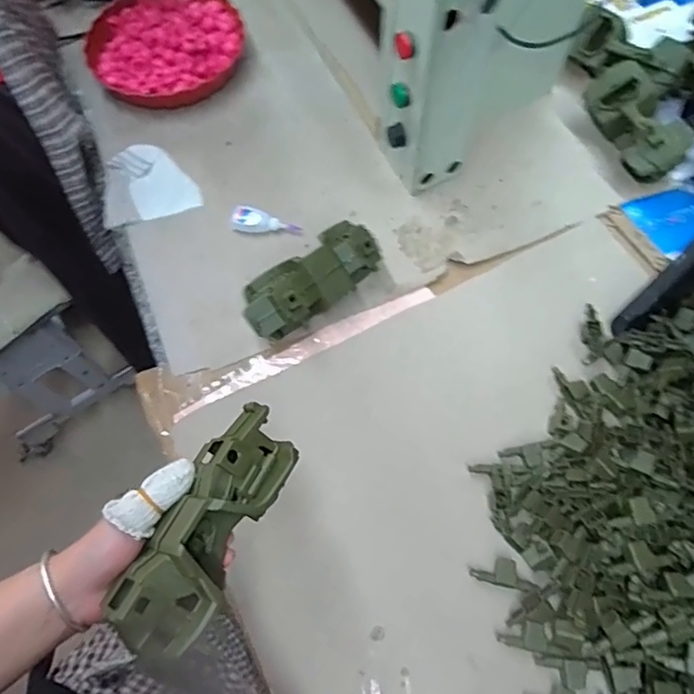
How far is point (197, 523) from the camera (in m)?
0.38
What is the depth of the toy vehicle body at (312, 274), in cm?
67.6
